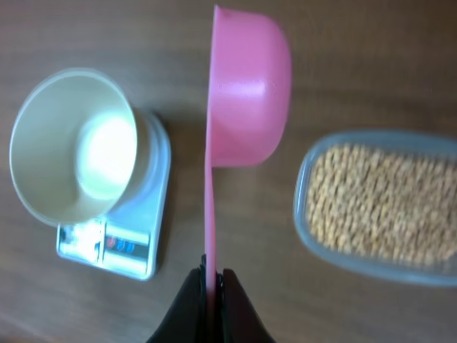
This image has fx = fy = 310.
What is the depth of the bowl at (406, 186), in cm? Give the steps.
Physical size ≈ 12.4 cm
Endpoints: (392, 280), (415, 133)
Apparent size = √((415 − 392)² + (280 − 133)²) = 149 px
Distance from the camera = focal length × physical size ÷ apparent size = 310 × 12.4 ÷ 149 = 25.8 cm
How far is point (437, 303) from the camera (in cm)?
30.2
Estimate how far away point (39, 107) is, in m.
0.355
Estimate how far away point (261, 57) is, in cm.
10.0
